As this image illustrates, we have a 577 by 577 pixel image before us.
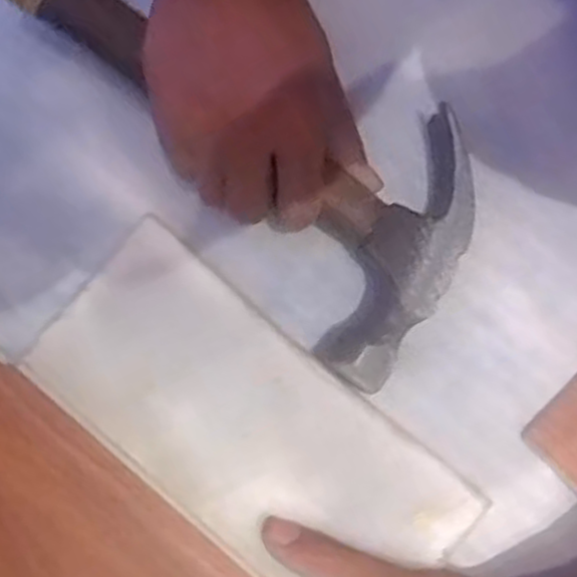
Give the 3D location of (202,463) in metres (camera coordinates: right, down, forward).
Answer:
(-0.043, 0.087, 0.396)

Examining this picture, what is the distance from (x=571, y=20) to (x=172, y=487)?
343 millimetres

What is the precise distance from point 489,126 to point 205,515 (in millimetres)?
267

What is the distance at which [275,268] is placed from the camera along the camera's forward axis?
17.12 inches

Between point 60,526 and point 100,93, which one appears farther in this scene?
point 100,93

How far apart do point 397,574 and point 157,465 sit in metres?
0.13

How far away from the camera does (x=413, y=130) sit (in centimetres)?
45.5

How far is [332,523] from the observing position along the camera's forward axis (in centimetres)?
39.5

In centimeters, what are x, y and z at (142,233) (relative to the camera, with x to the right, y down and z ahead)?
(-7.8, -3.0, 42.0)

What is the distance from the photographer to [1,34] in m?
0.45

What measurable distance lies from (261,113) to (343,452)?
17.4 cm

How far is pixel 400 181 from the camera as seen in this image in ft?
1.48

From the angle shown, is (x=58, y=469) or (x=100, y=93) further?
(x=100, y=93)

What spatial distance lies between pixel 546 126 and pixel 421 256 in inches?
4.77

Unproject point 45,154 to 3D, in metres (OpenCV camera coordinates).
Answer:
(-0.138, -0.076, 0.442)

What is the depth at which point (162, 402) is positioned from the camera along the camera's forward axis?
1.306 feet

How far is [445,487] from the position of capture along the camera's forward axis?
402 mm

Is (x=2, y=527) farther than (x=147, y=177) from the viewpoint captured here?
No

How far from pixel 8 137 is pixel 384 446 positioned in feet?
0.88

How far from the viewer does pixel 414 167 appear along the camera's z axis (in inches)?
17.75

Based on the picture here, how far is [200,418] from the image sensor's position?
40.0cm
